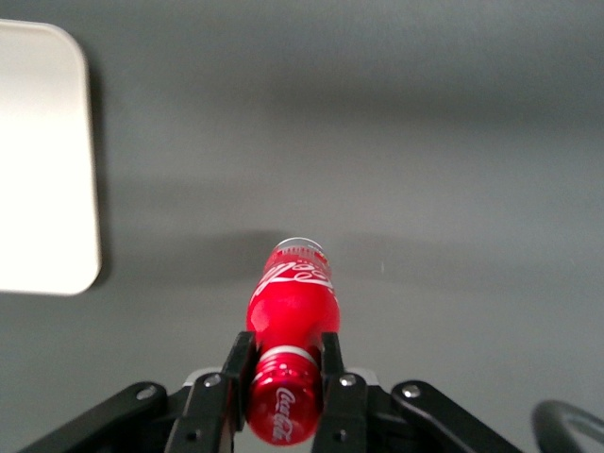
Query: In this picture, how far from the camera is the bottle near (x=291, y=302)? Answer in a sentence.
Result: The estimated depth of the bottle near (x=291, y=302) from the camera is 15.9 centimetres.
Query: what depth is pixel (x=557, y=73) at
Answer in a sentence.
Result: The distance between the lens and pixel (x=557, y=73) is 32.6 centimetres.
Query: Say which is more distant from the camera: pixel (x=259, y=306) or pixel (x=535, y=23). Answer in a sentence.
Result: Comparing how far pixel (x=259, y=306) and pixel (x=535, y=23) are from the camera, the farther is pixel (x=535, y=23).
